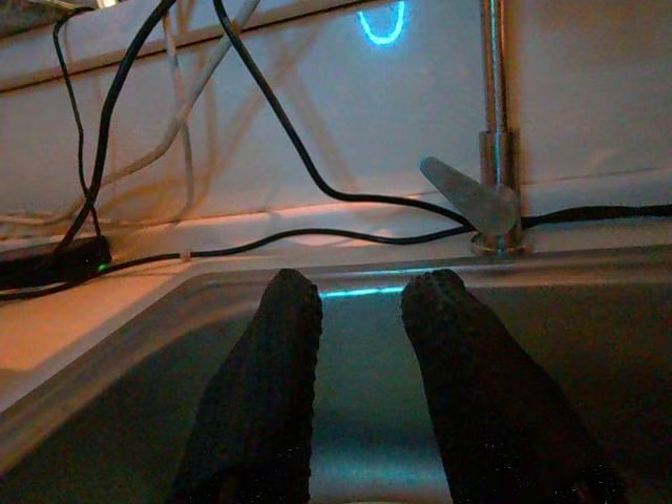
Tell me the distance from the viewpoint to the spot at <494, 172>. 29.5cm
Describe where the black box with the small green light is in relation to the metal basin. The black box is on the light-coloured surface to the left of the basin.
Which is nearer to the camera, would you say: the spot at <379, 305> or the spot at <423, 345>? the spot at <423, 345>
What's nearer the camera in this picture, the spot at <408, 264> or the spot at <202, 117>? the spot at <408, 264>
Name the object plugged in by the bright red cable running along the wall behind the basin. No red cable; they're black and white.
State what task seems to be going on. Unclear; the gripper is empty over a sink.
Which has the larger distance to the camera, the tap at <495, 158> or the spot at <28, 395>? the tap at <495, 158>
